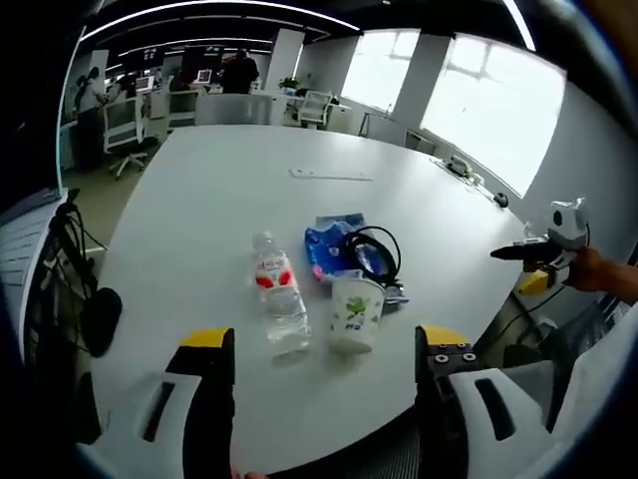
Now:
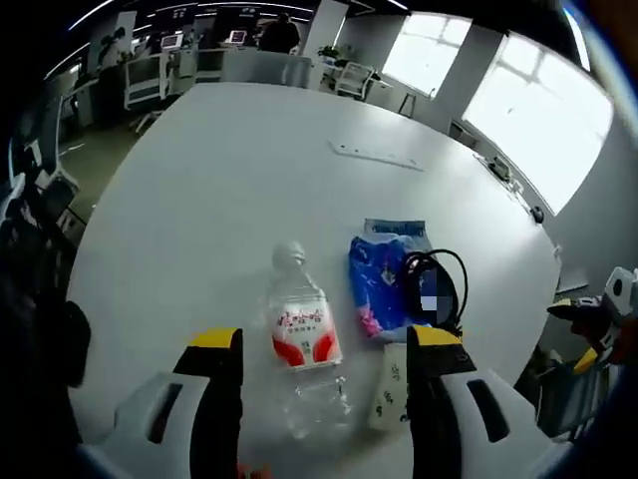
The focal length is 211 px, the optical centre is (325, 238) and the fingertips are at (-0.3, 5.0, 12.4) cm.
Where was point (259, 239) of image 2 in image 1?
[242, 236]
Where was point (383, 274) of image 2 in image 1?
[330, 249]
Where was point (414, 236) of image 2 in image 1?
[354, 224]
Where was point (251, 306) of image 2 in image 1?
[238, 277]
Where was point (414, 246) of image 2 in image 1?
[351, 229]
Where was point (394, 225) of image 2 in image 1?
[338, 218]
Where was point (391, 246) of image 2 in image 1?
[332, 230]
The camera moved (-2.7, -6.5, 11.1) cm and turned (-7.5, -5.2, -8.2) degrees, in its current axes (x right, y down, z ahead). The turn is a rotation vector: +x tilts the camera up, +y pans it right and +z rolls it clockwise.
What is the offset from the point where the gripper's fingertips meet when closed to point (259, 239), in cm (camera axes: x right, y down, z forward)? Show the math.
In image 1: (242, 236)
Lens distortion: small
With the camera's turn undone = (242, 236) rotated by (7.5, 5.2, 8.2) degrees = (265, 198)
Shift in y = 198 - 239 = -41 px
Pixels from centre = 198 - 238 = -40 px
Depth = (focal length × move down - pixels from centre × move ahead) / shift = (211 × (-6.5) - (-40) × 11.1) / (-41) = (-1371.5 - (-444)) / (-41) = -927.5 / (-41) = 22.6 cm
Right of the camera ≈ -7.3 cm
Down from the camera ≈ 0.2 cm
Offset = (right, down, depth) - fingertips = (-7.3, 0.2, 22.6) - (-0.3, 5.0, 12.4) = (-7.0, -4.8, 10.2) cm
Between the fingers? no
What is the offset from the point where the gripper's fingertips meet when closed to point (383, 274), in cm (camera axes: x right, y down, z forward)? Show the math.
In image 1: (330, 249)
Lens distortion: small
With the camera's turn undone = (330, 249) rotated by (7.5, 5.2, 8.2) degrees = (350, 223)
Shift in y = 223 - 274 = -51 px
Pixels from centre = 223 - 238 = -15 px
Depth = (focal length × move down - pixels from centre × move ahead) / shift = (211 × (-6.5) - (-15) × 11.1) / (-51) = (-1371.5 - (-166.5)) / (-51) = -1205 / (-51) = 23.6 cm
Right of the camera ≈ 6.7 cm
Down from the camera ≈ 4.3 cm
Offset = (right, down, depth) - fingertips = (6.7, 4.3, 23.6) - (-0.3, 5.0, 12.4) = (7.0, -0.7, 11.2) cm
Between the fingers? no
